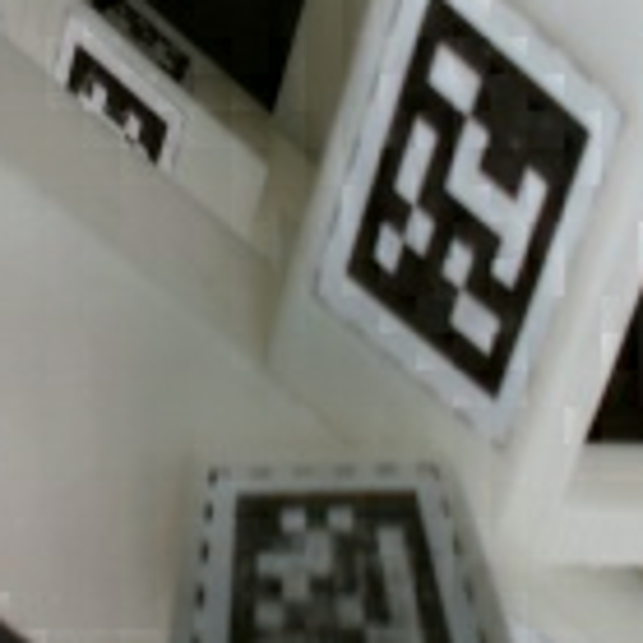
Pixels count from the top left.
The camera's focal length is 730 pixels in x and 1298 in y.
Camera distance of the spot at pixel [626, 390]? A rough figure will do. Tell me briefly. About 0.20m from the camera.
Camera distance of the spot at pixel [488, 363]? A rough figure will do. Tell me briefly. About 0.10m from the camera.
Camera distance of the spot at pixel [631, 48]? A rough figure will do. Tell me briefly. About 0.08m from the camera.
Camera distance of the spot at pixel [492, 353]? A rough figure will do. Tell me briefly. About 0.10m from the camera.
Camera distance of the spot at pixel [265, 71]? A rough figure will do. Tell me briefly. About 0.18m from the camera.
